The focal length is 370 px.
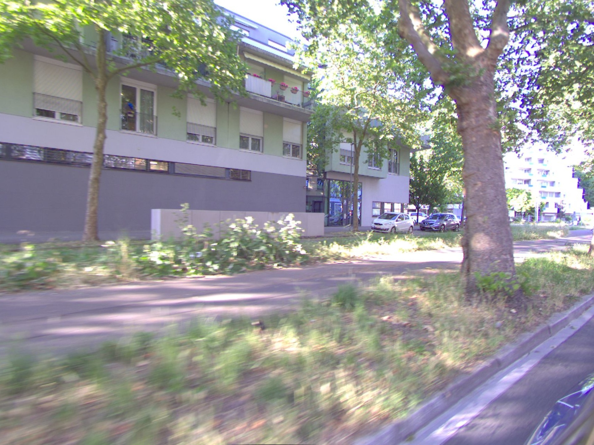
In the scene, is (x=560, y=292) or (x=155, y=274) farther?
(x=560, y=292)

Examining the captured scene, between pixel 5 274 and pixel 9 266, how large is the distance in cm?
12

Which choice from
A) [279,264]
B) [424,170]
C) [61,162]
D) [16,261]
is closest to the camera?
[16,261]

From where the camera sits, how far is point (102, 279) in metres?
5.75

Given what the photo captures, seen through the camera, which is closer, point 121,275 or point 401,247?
point 121,275

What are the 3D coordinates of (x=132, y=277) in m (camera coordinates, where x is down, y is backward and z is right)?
(0.91, -6.08, -2.78)

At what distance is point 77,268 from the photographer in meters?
5.99

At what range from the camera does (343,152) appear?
2968 cm

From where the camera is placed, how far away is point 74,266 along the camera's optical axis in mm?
5980

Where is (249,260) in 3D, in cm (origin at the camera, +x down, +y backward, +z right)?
(82, -820, -106)

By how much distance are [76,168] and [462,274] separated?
57.5ft

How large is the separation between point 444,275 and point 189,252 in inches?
190

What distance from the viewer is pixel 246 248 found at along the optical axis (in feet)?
29.2

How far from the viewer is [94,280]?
225 inches

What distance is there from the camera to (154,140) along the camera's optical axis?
19779mm

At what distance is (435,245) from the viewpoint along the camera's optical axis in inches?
549

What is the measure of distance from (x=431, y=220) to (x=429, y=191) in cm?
1273

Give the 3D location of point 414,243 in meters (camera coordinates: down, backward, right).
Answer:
(0.69, -12.83, 4.00)

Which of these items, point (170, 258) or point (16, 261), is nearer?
point (16, 261)

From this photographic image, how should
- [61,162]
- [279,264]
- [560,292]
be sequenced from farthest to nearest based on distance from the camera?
[61,162] → [279,264] → [560,292]

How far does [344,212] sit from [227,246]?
23745 mm

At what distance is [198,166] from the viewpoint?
2177cm

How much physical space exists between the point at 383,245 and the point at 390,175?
1004 inches
